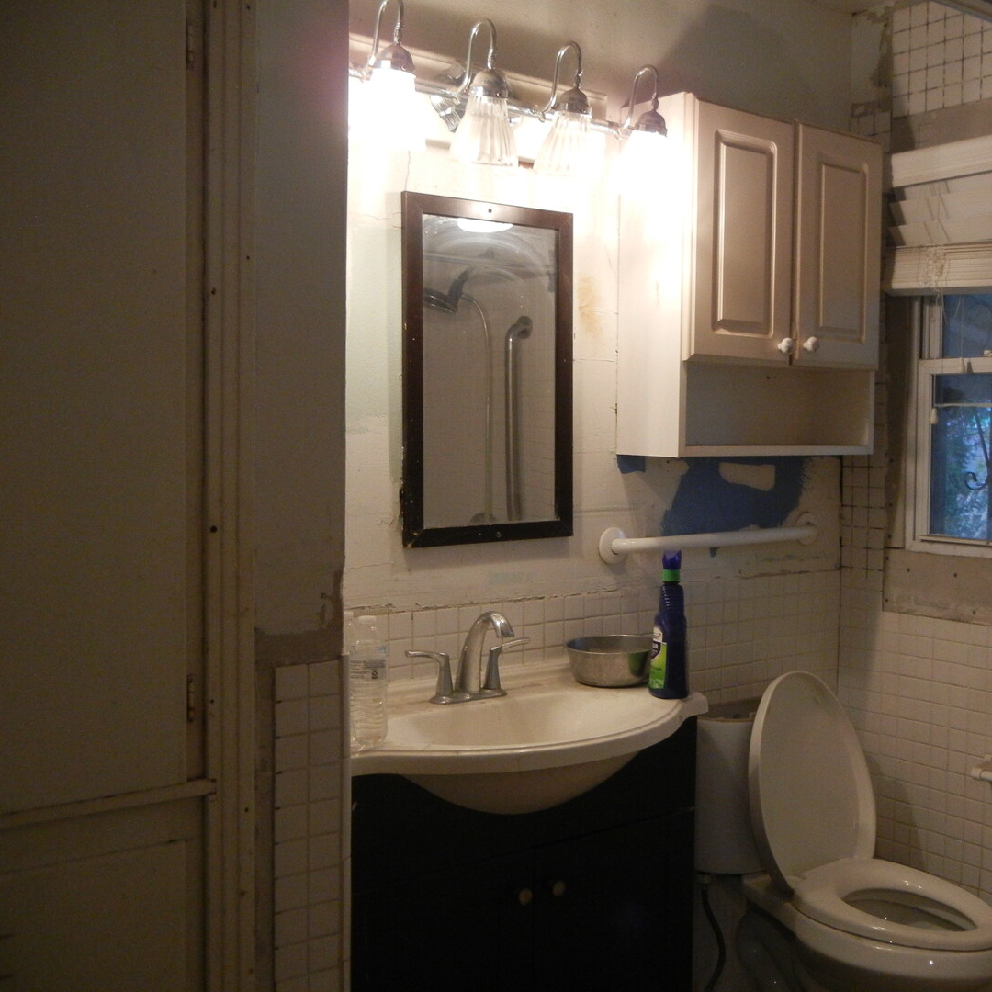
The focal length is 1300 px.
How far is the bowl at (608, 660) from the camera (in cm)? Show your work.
Opposite edges: (566, 650), (651, 650)
Physical size ≈ 16.2 cm
Apparent size = 651 − 566 = 85 px
Depth = focal length × physical size / apparent size = 1300 × 16.2 / 85 = 247.8 cm
